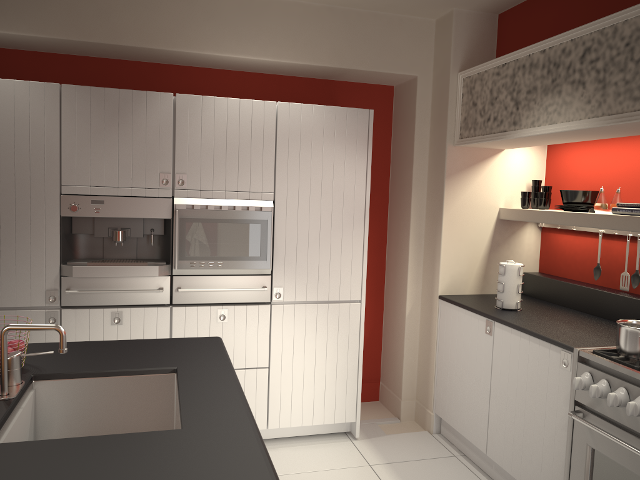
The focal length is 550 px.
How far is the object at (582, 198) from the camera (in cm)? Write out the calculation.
Edges: (561, 196), (596, 197)
Actual size ≈ 23.0 cm
Apparent size = √((596 - 561)² + (197 - 196)²) = 35 px
Distance from the camera = focal length · actual size / apparent size = 550 · 23.0 / 35 = 361.4 cm
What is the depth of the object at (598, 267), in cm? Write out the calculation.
Edges: (628, 233), (622, 290)
Actual size ≈ 35.8 cm
Apparent size = √((628 - 622)² + (290 - 233)²) = 57 px
Distance from the camera = focal length · actual size / apparent size = 550 · 35.8 / 57 = 345.4 cm
